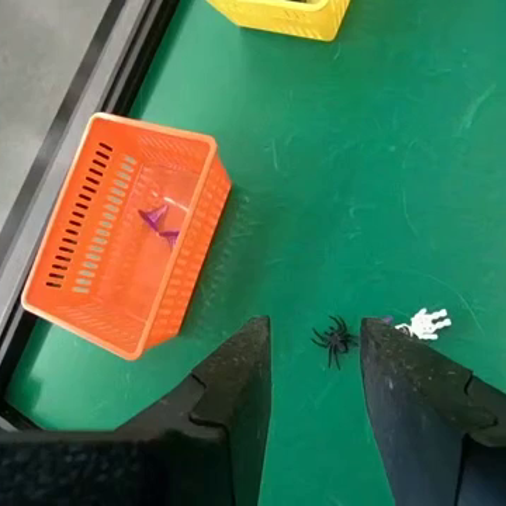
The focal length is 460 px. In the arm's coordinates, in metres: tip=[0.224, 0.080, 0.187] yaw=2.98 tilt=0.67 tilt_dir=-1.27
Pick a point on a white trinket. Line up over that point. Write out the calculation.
White trinket: at (427, 326)
Where the gripper would land: (393, 356)
Gap right in the image ≈ 0.023 m
Gap up in the image ≈ 0.017 m
Image right, in the arm's axes = (cos(yaw), sin(yaw)) = (cos(2.98), sin(2.98)) = (-0.987, 0.161)
Image up, in the arm's axes = (-sin(yaw), cos(yaw)) = (-0.161, -0.987)
Move = gap right × image right + gap up × image up = 0.023 × (-0.987, 0.161) + 0.017 × (-0.161, -0.987) = (-0.025, -0.013) m
Goal = tip + move = (0.224, 0.080) + (-0.025, -0.013) = (0.199, 0.067) m
Length of the move = √((-0.025)² + (-0.013)²) = 0.028 m
Already lined up (within 0.02 m)? 0.028 ≥ 0.02, so no
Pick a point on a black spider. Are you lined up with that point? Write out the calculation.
Black spider: at (335, 338)
Where the gripper would land: (393, 356)
Gap right in the image ≈ -0.036 m
Gap up in the image ≈ 0.012 m
Image right, in the arm's axes = (cos(yaw), sin(yaw)) = (cos(2.98), sin(2.98)) = (-0.987, 0.161)
Image up, in the arm's axes = (-sin(yaw), cos(yaw)) = (-0.161, -0.987)
Move = gap right × image right + gap up × image up = -0.036 × (-0.987, 0.161) + 0.012 × (-0.161, -0.987) = (0.034, -0.018) m
Goal = tip + move = (0.224, 0.080) + (0.034, -0.018) = (0.258, 0.062) m
Length of the move = √(0.034² + (-0.018)²) = 0.038 m
Lined up (within 0.02 m)? 0.038 ≥ 0.02, so no
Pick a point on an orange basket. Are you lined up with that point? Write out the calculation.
Orange basket: at (125, 231)
Where the gripper would land: (393, 356)
Gap right in the image ≈ -0.205 m
Gap up in the image ≈ 0.100 m
Image right, in the arm's axes = (cos(yaw), sin(yaw)) = (cos(2.98), sin(2.98)) = (-0.987, 0.161)
Image up, in the arm's axes = (-sin(yaw), cos(yaw)) = (-0.161, -0.987)
Move = gap right × image right + gap up × image up = -0.205 × (-0.987, 0.161) + 0.100 × (-0.161, -0.987) = (0.186, -0.132) m
Goal = tip + move = (0.224, 0.080) + (0.186, -0.132) = (0.410, -0.052) m
Length of the move = √(0.186² + (-0.132)²) = 0.228 m
Lined up (within 0.02 m)? 0.228 ≥ 0.02, so no
